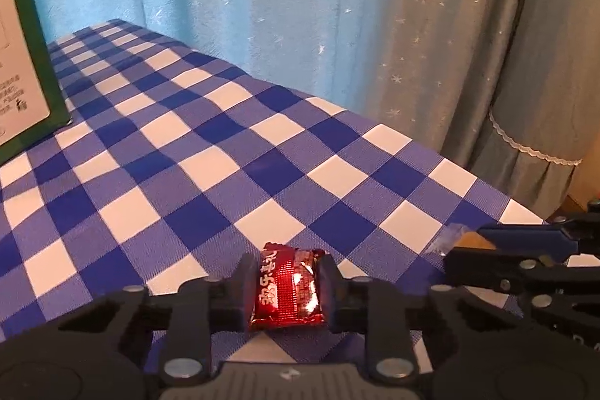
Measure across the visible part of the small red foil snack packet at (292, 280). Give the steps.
Physical span ≈ 3.4 cm
Opposite edges: (285, 328), (298, 249)
Span in the image = √((298 − 285)² + (328 − 249)²) = 80 px
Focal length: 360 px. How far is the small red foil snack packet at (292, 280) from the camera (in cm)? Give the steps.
Distance = focal length × physical span ÷ span in the image = 360 × 3.4 ÷ 80 = 15.3 cm
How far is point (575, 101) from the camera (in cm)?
75.2
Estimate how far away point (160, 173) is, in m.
0.212
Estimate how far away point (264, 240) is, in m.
0.184
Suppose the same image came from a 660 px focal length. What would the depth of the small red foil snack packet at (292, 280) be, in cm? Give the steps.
Distance = focal length × physical span ÷ span in the image = 660 × 3.4 ÷ 80 = 28.1 cm
